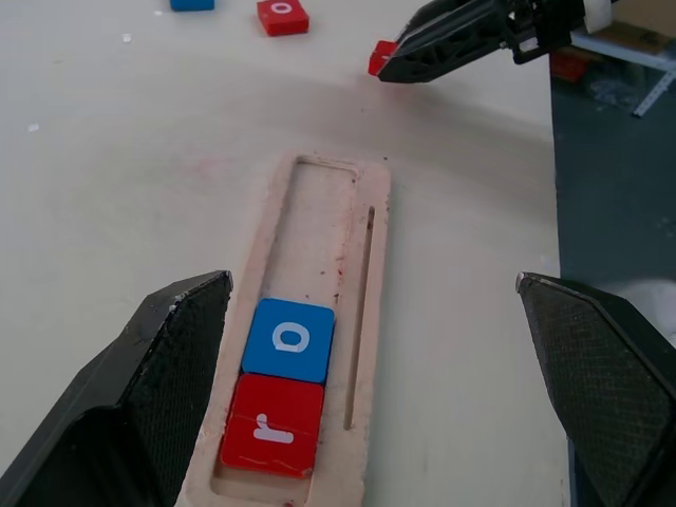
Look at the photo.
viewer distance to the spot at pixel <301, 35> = 29.4cm.
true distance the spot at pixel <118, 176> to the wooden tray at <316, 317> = 12.5cm.
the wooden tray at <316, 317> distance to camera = 16.5cm.
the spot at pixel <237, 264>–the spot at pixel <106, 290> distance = 5.4cm.
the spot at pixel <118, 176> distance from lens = 20.5cm.
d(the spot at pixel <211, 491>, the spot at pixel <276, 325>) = 5.9cm.
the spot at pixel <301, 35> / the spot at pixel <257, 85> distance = 6.8cm.
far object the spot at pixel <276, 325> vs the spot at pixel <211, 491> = The spot at pixel <276, 325>.
